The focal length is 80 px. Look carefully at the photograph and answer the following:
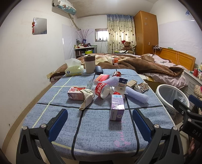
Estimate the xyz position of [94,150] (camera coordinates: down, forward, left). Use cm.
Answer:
(14.8, 13.6, 1.2)

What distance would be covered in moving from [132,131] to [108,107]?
123mm

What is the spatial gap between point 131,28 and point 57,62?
2618 mm

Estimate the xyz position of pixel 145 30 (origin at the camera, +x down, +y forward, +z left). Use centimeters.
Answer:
(-158.4, 144.1, -128.0)

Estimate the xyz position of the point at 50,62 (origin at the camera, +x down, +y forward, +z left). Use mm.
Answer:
(-525, 1368, 1046)

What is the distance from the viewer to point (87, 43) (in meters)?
2.39

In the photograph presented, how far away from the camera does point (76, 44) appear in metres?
2.44

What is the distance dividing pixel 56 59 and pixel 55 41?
0.46m

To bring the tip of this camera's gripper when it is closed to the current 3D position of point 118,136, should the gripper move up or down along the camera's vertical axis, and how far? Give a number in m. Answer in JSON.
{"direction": "down", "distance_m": 0.092}

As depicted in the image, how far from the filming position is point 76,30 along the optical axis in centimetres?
219.2

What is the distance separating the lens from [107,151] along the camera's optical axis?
0.13 metres

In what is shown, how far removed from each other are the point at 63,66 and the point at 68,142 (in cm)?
92.3

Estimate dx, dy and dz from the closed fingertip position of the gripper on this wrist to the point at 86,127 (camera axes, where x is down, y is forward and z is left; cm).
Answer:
(8.0, 6.7, 3.7)

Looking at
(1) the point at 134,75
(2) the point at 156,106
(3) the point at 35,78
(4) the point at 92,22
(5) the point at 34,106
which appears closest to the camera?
(2) the point at 156,106

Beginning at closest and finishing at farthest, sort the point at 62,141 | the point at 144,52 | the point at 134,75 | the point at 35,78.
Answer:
the point at 62,141 → the point at 134,75 → the point at 35,78 → the point at 144,52

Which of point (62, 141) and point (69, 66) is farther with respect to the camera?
point (69, 66)

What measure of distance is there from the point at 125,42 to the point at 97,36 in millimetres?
1067

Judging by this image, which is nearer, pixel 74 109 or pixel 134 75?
pixel 74 109

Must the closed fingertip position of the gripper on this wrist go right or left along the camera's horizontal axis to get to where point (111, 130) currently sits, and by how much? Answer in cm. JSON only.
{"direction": "right", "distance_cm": 3.1}

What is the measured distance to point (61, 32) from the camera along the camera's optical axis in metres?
1.49

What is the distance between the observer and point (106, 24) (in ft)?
7.03

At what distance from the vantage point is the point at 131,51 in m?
2.33

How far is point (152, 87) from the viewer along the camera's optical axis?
2.414ft

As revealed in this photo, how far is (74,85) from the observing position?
1.368ft

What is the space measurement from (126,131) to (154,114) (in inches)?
5.03

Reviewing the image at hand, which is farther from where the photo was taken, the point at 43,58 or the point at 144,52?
the point at 144,52

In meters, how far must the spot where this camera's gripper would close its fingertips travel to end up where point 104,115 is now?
0.12
